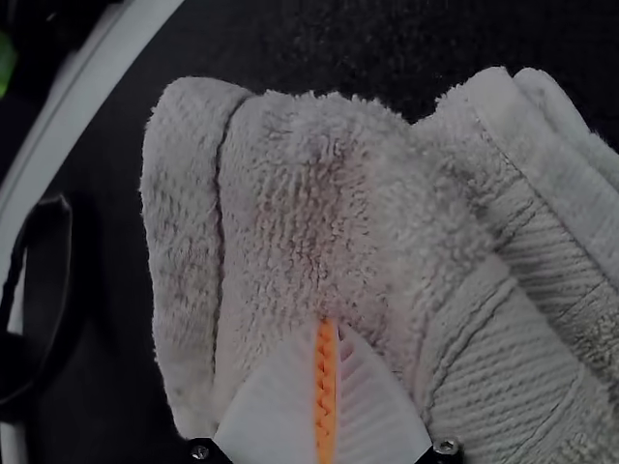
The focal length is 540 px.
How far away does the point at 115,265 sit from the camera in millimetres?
249

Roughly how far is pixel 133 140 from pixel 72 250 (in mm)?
71

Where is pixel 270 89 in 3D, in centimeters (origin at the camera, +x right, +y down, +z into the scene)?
(-1.8, -5.8, 19.7)

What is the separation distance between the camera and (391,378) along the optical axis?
0.367 ft

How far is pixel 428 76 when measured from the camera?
143mm

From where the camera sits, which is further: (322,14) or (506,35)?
(322,14)

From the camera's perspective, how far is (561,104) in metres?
0.10

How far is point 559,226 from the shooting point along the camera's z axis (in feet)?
0.31

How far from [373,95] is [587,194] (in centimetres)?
8.2

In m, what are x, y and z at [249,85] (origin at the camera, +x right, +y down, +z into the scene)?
(-0.027, -0.064, 0.209)

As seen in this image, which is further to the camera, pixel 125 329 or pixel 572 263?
pixel 125 329

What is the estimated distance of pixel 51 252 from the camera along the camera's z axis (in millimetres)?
333

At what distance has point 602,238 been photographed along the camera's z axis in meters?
0.09

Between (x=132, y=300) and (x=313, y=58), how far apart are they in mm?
130

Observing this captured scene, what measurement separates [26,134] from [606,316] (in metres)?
0.78

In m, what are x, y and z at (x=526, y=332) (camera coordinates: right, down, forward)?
(0.041, 0.018, 0.096)

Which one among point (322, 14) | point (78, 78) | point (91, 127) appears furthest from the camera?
point (78, 78)

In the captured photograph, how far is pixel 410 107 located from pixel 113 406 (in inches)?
7.00

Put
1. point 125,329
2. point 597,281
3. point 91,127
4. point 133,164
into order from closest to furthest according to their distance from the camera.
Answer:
point 597,281
point 125,329
point 133,164
point 91,127

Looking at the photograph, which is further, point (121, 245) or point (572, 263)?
point (121, 245)

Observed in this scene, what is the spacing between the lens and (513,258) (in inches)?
4.00

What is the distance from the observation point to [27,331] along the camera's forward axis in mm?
338
